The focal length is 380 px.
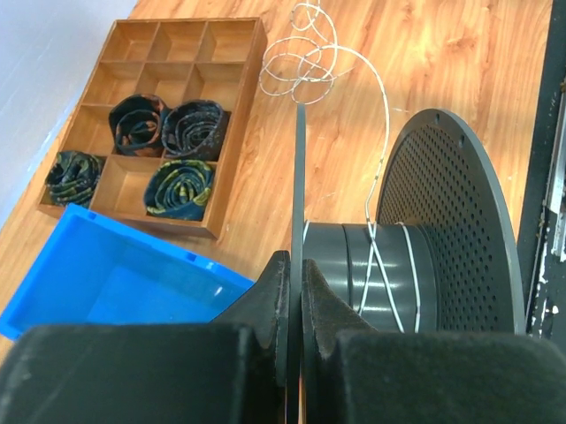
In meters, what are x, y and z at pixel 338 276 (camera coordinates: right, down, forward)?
(0.024, 0.028, 0.165)

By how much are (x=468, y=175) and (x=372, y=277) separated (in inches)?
2.30

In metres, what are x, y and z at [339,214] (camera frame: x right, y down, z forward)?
(0.073, 0.003, 0.496)

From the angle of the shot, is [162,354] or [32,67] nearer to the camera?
[162,354]

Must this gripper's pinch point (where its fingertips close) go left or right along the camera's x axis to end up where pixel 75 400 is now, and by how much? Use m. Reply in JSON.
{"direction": "left", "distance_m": 0.022}

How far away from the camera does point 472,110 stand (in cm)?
51.2

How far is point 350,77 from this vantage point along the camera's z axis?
0.573m

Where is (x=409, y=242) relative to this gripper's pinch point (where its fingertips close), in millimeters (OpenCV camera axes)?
(52, -6, 21)

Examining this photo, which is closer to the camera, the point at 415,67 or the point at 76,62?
the point at 415,67

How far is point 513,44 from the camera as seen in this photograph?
539 mm

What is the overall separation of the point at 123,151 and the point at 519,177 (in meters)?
0.526

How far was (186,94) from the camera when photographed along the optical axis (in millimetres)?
567

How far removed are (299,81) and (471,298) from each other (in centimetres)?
51.5

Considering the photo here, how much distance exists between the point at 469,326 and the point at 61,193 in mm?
543

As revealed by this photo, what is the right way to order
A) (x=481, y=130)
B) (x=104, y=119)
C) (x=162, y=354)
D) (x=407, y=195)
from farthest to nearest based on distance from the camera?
(x=104, y=119) > (x=481, y=130) > (x=407, y=195) > (x=162, y=354)

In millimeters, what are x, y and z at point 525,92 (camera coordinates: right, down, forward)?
(332, -164, 507)

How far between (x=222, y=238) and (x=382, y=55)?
36.6 centimetres

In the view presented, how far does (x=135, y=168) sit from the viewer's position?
1.861 feet

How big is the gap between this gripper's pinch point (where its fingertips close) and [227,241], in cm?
37.2

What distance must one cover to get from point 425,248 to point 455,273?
26 millimetres

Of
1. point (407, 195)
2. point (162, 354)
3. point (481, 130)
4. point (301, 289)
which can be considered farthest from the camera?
point (481, 130)

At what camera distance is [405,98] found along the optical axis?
0.541 metres

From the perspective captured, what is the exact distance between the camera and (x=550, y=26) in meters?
0.543

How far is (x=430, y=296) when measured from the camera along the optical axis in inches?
6.28

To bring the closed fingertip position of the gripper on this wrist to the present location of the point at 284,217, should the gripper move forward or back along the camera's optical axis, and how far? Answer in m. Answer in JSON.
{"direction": "forward", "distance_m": 0.360}

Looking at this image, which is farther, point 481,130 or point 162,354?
point 481,130

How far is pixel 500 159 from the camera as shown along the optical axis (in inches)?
18.85
